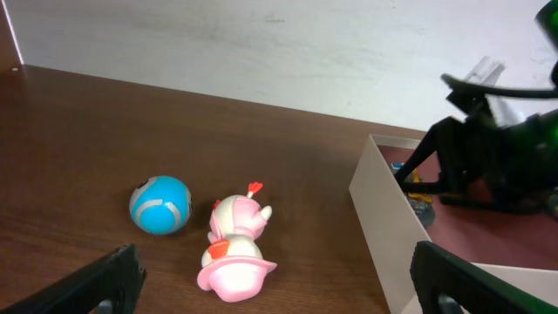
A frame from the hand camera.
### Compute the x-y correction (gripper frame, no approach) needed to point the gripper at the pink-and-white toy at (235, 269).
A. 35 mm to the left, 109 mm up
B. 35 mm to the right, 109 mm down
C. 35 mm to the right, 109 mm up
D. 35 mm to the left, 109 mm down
D. 35 mm to the left, 109 mm down

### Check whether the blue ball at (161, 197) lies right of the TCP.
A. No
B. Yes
A. No

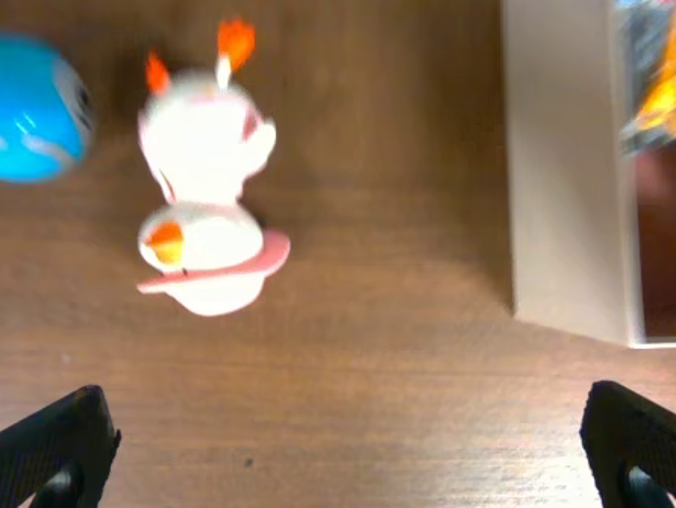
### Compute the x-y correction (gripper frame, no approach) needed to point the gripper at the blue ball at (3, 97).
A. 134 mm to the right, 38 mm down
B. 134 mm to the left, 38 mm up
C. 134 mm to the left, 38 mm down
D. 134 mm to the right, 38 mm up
B. 134 mm to the left, 38 mm up

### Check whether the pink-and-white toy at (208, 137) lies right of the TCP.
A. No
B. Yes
A. No

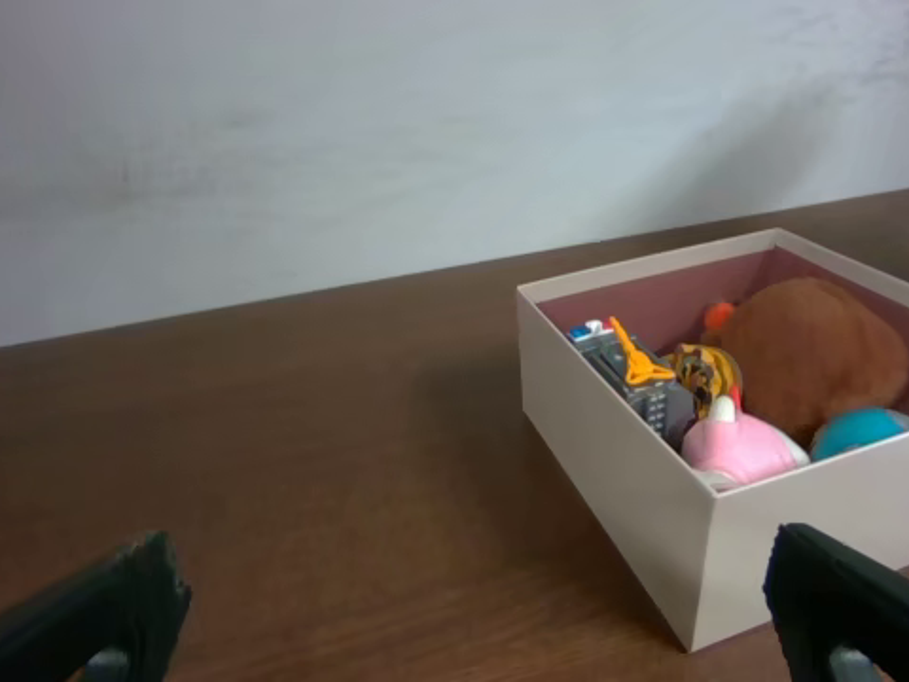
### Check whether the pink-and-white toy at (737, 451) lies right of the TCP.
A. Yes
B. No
A. Yes

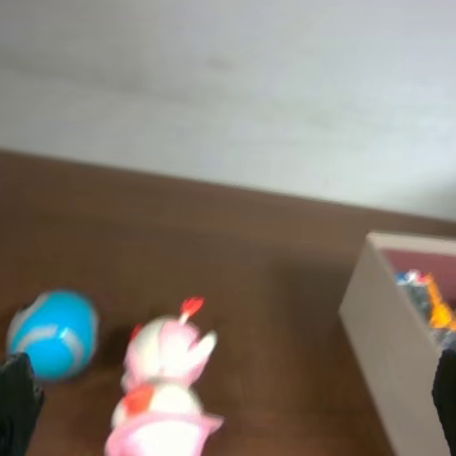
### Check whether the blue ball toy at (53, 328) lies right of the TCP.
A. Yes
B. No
B. No

